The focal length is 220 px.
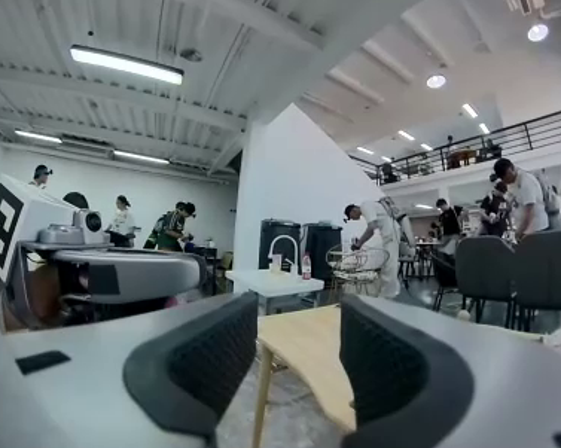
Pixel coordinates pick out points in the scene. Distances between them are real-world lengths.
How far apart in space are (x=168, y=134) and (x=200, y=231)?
2071 mm

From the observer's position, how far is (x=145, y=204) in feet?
14.173

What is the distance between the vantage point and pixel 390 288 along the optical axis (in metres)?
2.397

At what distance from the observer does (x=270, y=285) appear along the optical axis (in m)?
1.498

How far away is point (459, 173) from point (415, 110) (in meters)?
2.203

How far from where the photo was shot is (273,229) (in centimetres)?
308.6

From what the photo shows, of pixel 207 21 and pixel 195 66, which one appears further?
pixel 195 66

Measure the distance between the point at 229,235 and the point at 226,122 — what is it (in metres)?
2.681

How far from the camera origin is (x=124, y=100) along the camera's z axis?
7.645 ft

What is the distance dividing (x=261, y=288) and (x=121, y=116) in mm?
3598

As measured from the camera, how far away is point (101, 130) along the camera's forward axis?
3.335 meters

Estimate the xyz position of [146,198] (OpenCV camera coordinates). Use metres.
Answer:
(-2.800, -0.450, 4.336)

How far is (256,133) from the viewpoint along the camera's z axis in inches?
111.36

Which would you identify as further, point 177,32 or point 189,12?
point 177,32

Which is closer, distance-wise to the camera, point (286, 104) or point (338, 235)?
point (286, 104)

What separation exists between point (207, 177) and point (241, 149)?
1.319 meters

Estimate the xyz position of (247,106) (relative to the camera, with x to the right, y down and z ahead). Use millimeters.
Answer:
(-460, -1570, 2752)

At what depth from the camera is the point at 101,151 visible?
380.6 cm

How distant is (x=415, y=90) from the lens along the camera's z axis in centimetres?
501.4

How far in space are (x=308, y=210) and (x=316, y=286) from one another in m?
2.240

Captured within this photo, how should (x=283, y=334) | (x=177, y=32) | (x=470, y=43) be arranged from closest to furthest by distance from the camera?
(x=283, y=334)
(x=177, y=32)
(x=470, y=43)

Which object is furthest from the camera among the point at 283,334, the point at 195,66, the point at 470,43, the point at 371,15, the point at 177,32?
the point at 470,43

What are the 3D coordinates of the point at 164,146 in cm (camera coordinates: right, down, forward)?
(-226.5, -142.4, 391.7)
